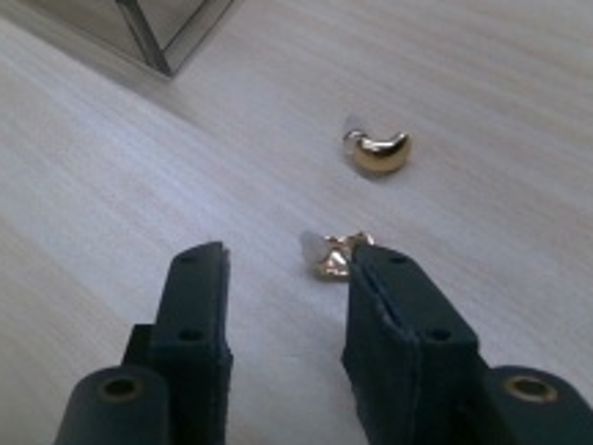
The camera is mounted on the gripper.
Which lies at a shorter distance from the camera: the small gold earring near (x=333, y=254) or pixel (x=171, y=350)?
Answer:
Pixel (x=171, y=350), it seems.
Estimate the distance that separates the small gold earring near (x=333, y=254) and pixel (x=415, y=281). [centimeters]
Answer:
roughly 4.6cm
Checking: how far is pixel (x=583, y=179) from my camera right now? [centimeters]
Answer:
About 14.0cm.
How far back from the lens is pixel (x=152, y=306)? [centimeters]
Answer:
Approximately 13.5cm.
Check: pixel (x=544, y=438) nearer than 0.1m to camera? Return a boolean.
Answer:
True
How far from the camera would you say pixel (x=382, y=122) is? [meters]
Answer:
The depth is 0.150m.
